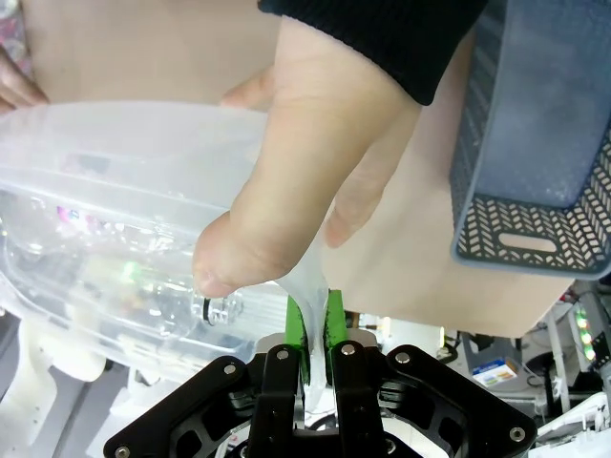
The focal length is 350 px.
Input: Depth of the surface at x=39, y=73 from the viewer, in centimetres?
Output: Around 39.1 centimetres.
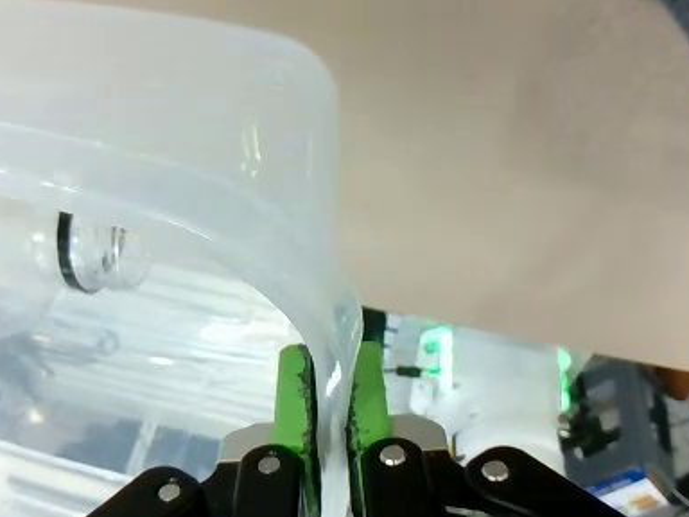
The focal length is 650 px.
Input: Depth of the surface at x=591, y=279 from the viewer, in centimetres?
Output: Around 48.7 centimetres.
